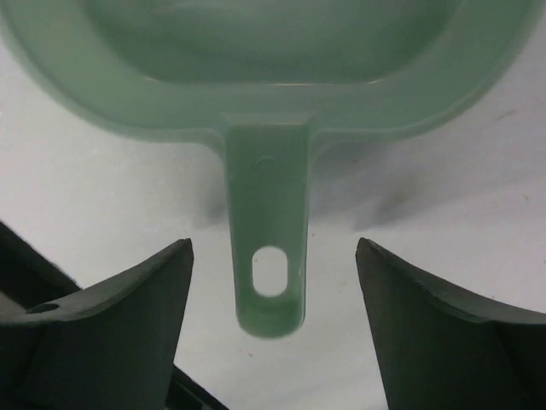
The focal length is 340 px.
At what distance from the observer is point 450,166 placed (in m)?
0.14

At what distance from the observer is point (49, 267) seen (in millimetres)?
194

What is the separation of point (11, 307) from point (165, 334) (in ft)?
0.48

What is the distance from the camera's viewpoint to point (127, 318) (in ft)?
0.28

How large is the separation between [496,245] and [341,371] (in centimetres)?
13.9

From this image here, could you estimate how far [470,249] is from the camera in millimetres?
169

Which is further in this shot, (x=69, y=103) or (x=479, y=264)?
(x=479, y=264)

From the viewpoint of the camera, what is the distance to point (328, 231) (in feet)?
0.53

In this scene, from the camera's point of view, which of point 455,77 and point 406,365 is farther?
point 455,77

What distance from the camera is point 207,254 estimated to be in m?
0.17

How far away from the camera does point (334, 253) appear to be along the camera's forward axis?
17.0 centimetres

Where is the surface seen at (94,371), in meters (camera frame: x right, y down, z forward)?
(-0.039, 0.035, 0.071)

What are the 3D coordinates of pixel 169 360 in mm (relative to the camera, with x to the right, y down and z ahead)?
(-38, 54, 117)

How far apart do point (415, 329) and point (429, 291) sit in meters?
0.01

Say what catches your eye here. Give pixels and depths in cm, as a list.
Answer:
- stiff green plastic dustpan (257, 52): 11.5 cm

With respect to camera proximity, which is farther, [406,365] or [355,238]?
[355,238]

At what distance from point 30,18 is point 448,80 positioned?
14.3 cm

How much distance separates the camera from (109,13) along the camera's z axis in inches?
4.22
